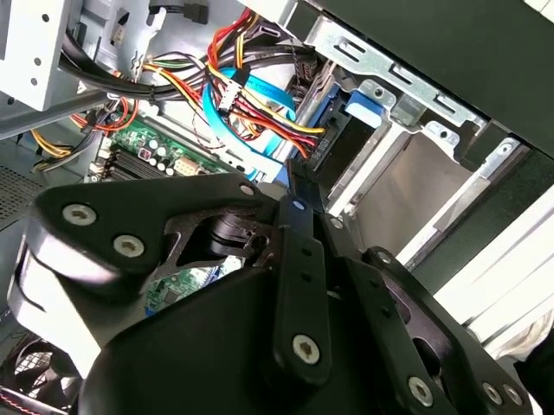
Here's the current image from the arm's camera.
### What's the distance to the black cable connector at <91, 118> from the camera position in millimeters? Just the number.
277

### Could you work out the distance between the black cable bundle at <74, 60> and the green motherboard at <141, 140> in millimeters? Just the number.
116

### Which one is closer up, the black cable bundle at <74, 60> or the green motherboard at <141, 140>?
black cable bundle

